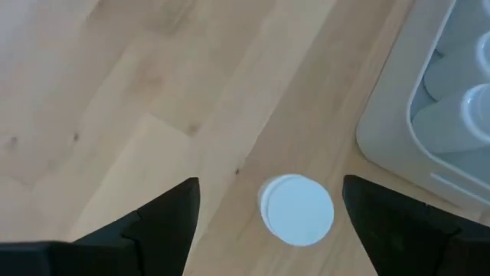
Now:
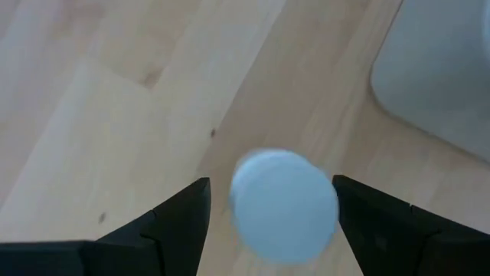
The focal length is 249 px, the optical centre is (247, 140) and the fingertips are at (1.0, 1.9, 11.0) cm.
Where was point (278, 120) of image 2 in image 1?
[287, 162]
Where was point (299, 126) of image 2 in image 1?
[302, 167]
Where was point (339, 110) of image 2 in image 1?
[332, 156]
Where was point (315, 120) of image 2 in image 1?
[314, 163]
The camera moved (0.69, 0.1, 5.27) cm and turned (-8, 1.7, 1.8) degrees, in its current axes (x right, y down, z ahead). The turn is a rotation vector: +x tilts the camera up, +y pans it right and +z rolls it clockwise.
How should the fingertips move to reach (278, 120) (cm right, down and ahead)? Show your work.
In image 1: (287, 162)
Lens distortion: small
Without the rotation = (287, 162) rotated by (8, -1.7, -1.8) degrees = (279, 126)
Parallax in y = 126 - 120 = 6 px, too small to triangulate
Depth by eye ~ 15.3 cm
Right of the camera = (x - centre x) * depth / focal length = (278 - 247) * 15.3 / 249 = 1.9 cm
Down from the camera = (y - centre y) * depth / focal length = (120 - 140) * 15.3 / 249 = -1.2 cm
Offset = (right, down, depth) - fingertips = (1.9, -1.2, 15.3) - (1.0, 1.9, 11.0) = (0.9, -3.1, 4.3) cm
If I closed now, would that point be between the fingertips? no
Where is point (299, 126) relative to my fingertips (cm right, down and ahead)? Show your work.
In image 1: (302, 167)
Lens distortion: small
Without the rotation = (302, 167) rotated by (8, -1.7, -1.8) degrees = (294, 130)
Parallax in x = 294 - 299 = -5 px, too small to triangulate
Depth by eye ~ 15.3 cm
Right of the camera = (x - centre x) * depth / focal length = (299 - 247) * 15.3 / 249 = 3.2 cm
Down from the camera = (y - centre y) * depth / focal length = (126 - 140) * 15.3 / 249 = -0.9 cm
Offset = (right, down, depth) - fingertips = (3.2, -0.9, 15.3) - (1.0, 1.9, 11.0) = (2.2, -2.8, 4.3) cm
If I closed now, would that point be between the fingertips? no
